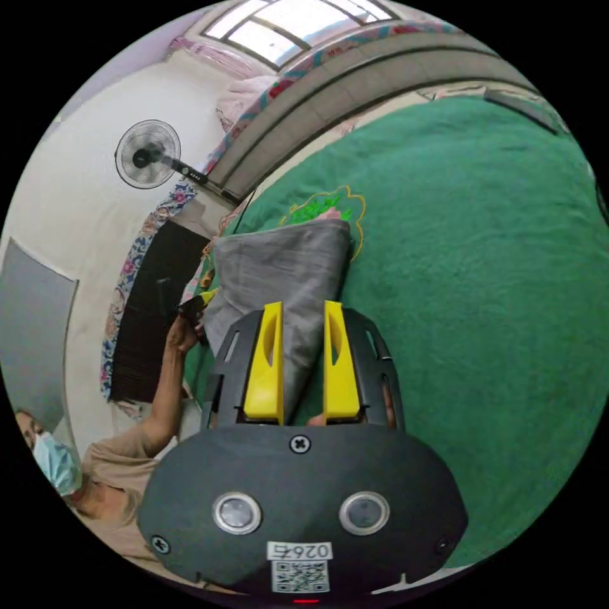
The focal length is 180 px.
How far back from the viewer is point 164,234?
942mm

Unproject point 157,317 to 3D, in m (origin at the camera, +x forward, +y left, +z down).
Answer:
(0.951, 1.009, 0.050)

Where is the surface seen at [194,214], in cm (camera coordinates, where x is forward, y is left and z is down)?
(112.6, 89.4, -75.2)

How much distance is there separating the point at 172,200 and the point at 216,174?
1.276 ft

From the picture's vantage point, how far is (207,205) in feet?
3.95

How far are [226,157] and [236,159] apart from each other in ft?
0.28

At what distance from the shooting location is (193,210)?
43.81 inches

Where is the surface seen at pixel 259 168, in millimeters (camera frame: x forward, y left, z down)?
(987, 337, -986)

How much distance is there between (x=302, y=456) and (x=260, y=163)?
4.638ft

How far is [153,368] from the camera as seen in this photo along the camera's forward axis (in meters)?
0.89

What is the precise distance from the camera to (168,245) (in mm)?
971

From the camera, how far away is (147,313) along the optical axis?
2.960 feet

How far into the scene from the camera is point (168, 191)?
3.025ft

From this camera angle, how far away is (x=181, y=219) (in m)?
1.04

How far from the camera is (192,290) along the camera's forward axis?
0.93 metres
